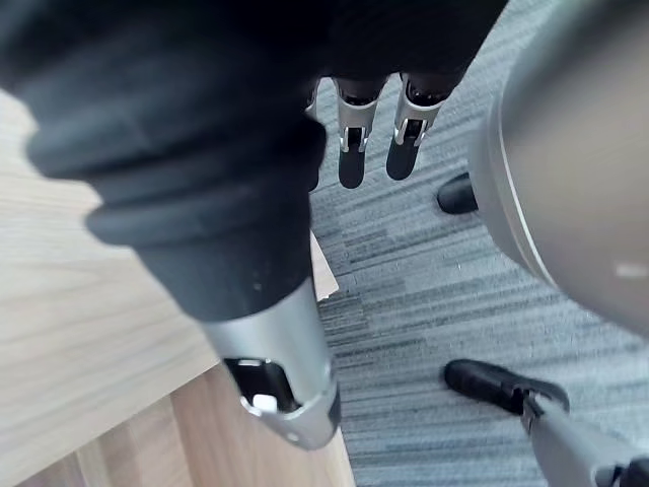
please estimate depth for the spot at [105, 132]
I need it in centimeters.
4.3 cm

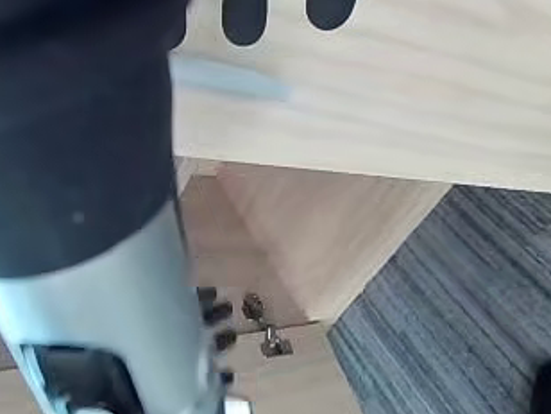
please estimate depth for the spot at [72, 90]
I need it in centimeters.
8.0 cm

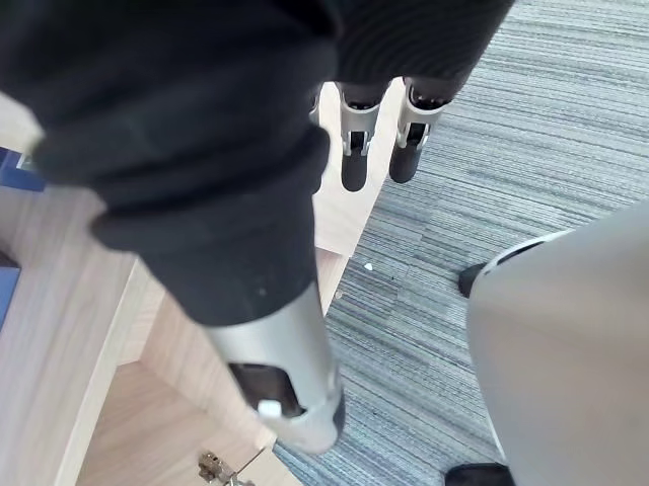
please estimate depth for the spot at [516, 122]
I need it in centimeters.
55.3 cm

